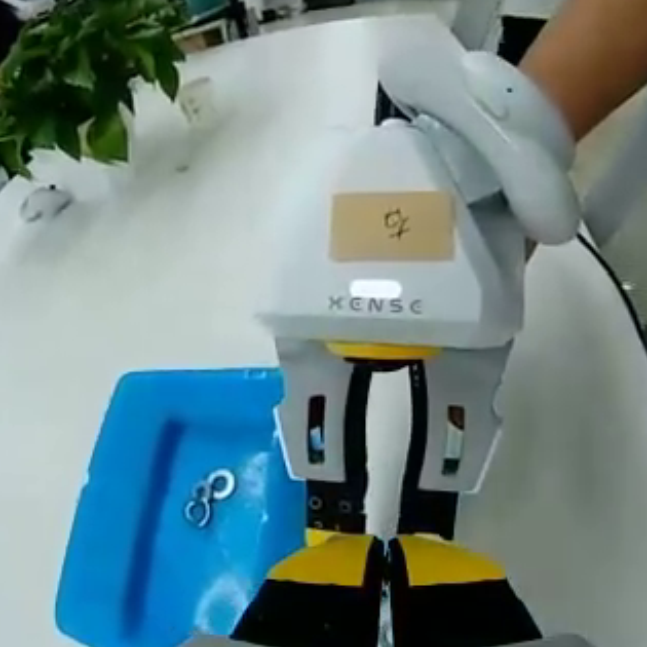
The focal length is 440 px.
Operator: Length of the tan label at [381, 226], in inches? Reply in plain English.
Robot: The physical length of the tan label at [381, 226] comes to roughly 1.0 inches.
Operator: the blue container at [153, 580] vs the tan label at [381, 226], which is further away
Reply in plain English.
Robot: Of the blue container at [153, 580] and the tan label at [381, 226], the one with the larger depth is the blue container.
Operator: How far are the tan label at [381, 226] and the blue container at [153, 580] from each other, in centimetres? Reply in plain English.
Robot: Straight-line distance, the tan label at [381, 226] to the blue container at [153, 580]: 24.3 centimetres.
